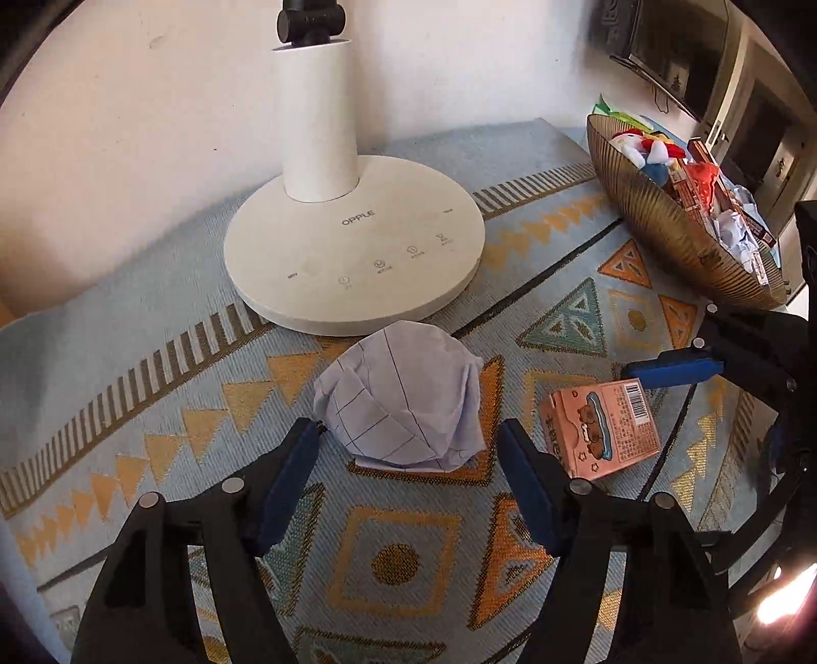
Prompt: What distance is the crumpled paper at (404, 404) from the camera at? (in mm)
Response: ~103mm

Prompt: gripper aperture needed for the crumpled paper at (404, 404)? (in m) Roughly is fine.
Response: ~0.06m

